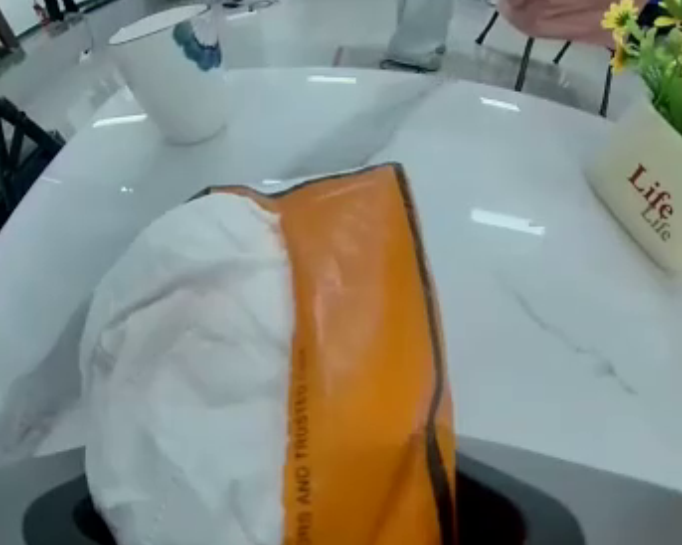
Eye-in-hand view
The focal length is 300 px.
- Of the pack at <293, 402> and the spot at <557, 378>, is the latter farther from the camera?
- yes
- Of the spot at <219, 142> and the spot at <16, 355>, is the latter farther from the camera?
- no
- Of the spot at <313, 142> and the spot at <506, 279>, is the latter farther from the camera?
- no
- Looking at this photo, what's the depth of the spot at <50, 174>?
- roughly 214 millimetres
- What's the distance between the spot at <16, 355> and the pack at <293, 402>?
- roughly 211 millimetres
